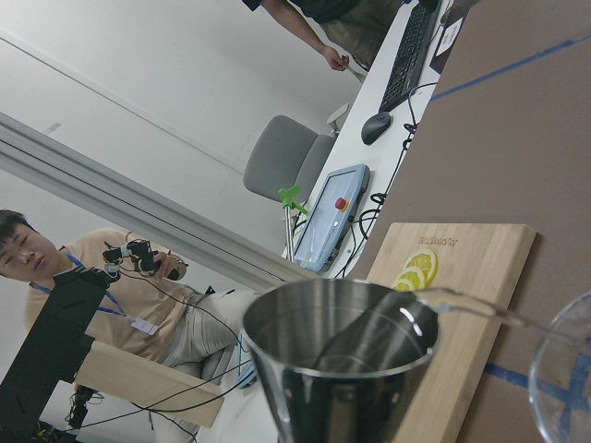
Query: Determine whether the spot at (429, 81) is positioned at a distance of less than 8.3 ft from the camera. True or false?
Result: true
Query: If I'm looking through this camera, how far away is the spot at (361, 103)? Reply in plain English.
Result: Along the camera's viewing axis, the spot at (361, 103) is 4.7 ft out.
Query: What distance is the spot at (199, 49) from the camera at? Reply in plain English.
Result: Measured from the camera, the spot at (199, 49) is 8.5 ft away.
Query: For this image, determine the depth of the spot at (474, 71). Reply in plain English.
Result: The camera is separated from the spot at (474, 71) by 2.2 ft.
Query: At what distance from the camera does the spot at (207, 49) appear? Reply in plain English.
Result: From the viewpoint of this photo, the spot at (207, 49) is 8.6 ft away.
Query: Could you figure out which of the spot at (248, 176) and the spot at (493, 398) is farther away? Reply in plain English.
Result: Of the spot at (248, 176) and the spot at (493, 398), the more distant from the viewpoint is the spot at (248, 176).
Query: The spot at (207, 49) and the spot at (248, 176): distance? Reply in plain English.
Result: In the real scene, the spot at (207, 49) and the spot at (248, 176) are separated by 3.5 ft, point to point.
